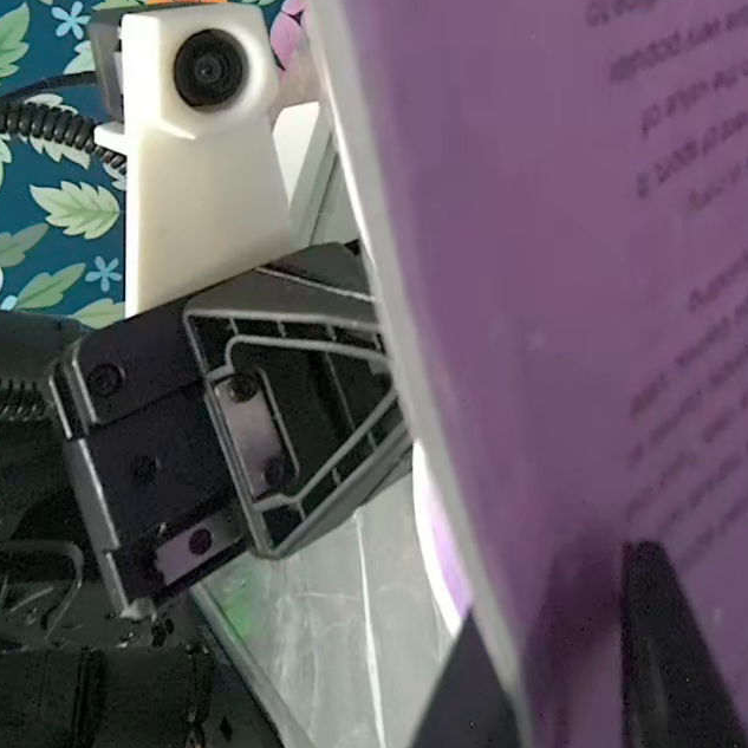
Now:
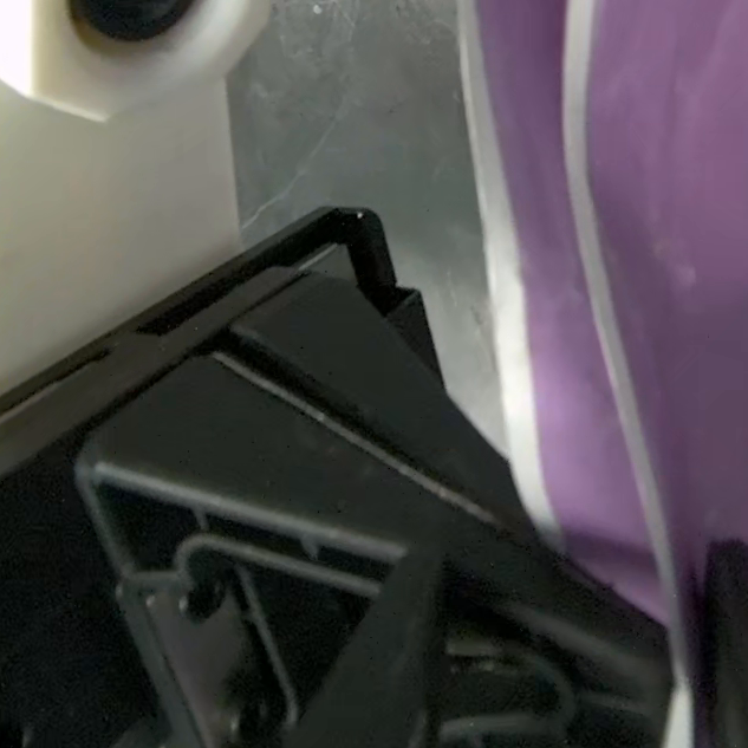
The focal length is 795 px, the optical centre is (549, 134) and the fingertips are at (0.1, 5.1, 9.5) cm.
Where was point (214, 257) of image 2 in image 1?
[277, 244]
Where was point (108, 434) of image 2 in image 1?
[197, 299]
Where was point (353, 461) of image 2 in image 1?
[306, 290]
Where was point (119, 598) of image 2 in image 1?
[206, 398]
